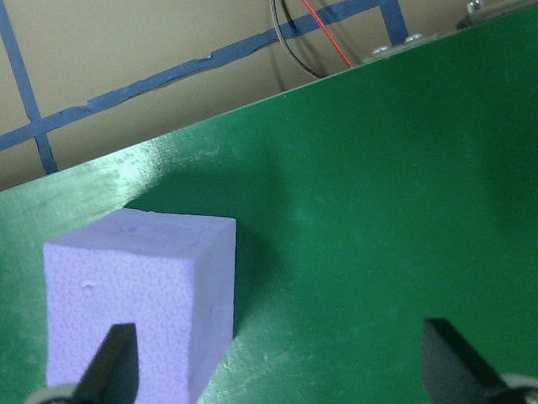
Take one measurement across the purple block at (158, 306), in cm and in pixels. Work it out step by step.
Actual size ≈ 7.7 cm
Endpoints: (48, 306), (232, 306)
Apparent size = 232 - 48 = 184 px
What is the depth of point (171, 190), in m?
0.221
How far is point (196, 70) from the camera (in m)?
0.285
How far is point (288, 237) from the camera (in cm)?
21.0
